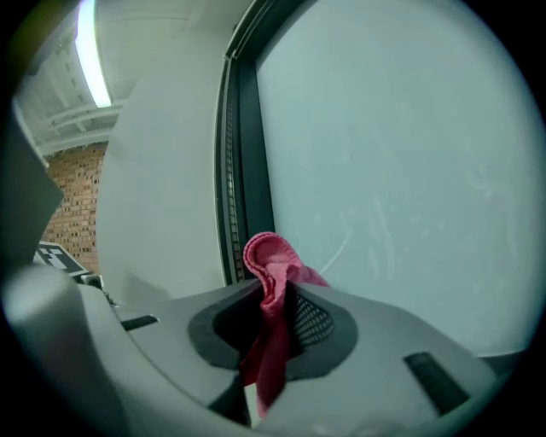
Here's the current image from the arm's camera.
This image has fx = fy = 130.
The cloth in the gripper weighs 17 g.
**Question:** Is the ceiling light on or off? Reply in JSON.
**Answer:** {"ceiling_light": "on"}

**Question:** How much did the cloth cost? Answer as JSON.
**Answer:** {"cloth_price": null, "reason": "can't tell from the photo"}

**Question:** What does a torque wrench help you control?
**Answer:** It helps you control how tightly a bolt or nut is fastened.

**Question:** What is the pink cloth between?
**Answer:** The gripper's fingers

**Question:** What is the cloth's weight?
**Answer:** The cloth weighs 17 g.

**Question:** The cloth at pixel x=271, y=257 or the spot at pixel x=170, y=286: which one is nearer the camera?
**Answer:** the cloth at pixel x=271, y=257

